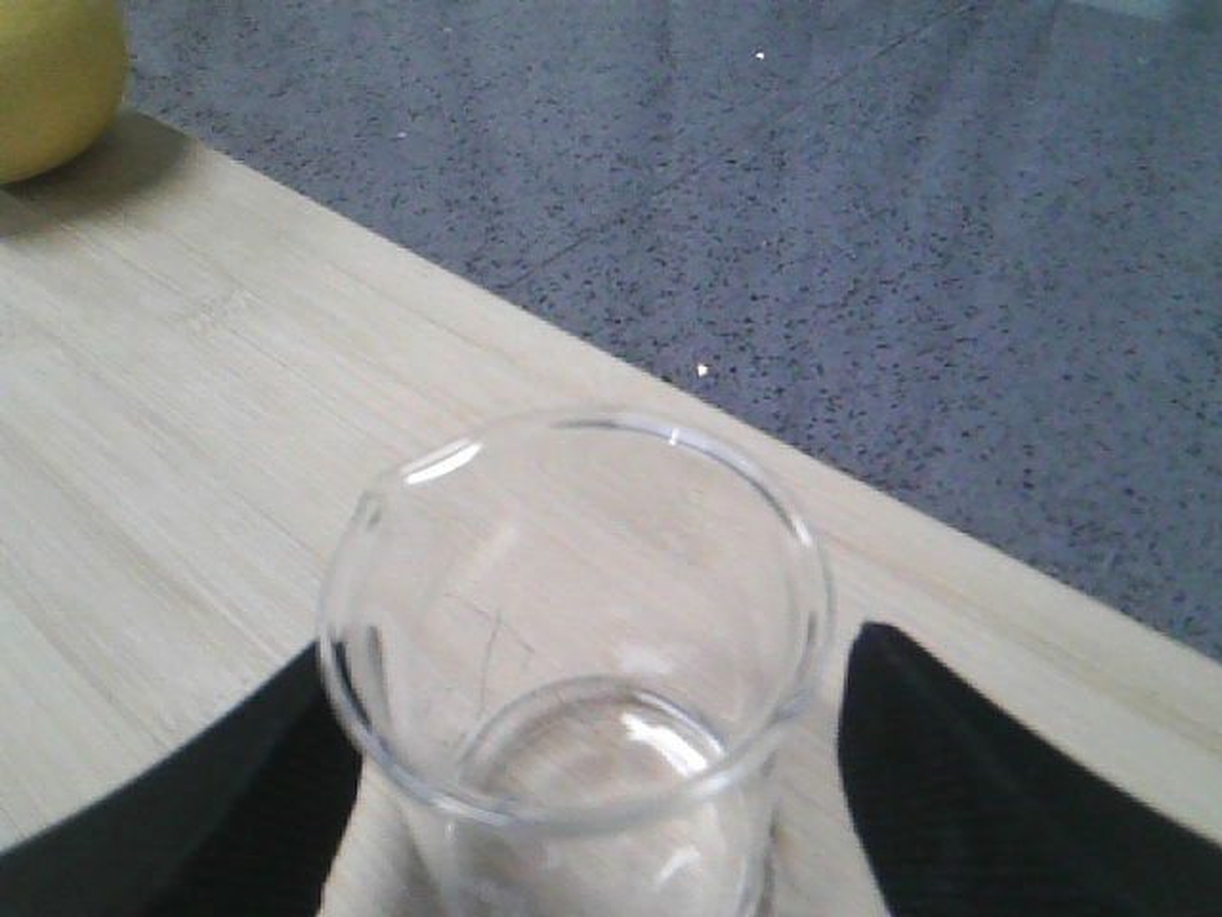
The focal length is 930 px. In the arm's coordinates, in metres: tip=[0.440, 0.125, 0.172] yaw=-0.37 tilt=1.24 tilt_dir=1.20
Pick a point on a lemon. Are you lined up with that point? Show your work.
Lemon: pixel (62, 46)
Going straight down, the gripper lands at: (628, 783)
Offset right in the picture ≈ -0.135 m
Offset up in the picture ≈ 0.178 m
Picture right, in the arm's axes = (cos(yaw), sin(yaw)) = (cos(-0.37), sin(-0.37)) = (0.932, -0.362)
Picture up, in the arm's axes = (-sin(yaw), cos(yaw)) = (0.362, 0.932)
Move = offset right · picture right + offset up · picture up = -0.135 · (0.932, -0.362) + 0.178 · (0.362, 0.932) = (-0.061, 0.215) m
Target = tip + move = (0.440, 0.125) + (-0.061, 0.215) = (0.379, 0.340) m
Length of the move = √((-0.061)² + 0.215²) = 0.223 m
Lined up (within 0.02 m)? 0.223 ≥ 0.02, so no
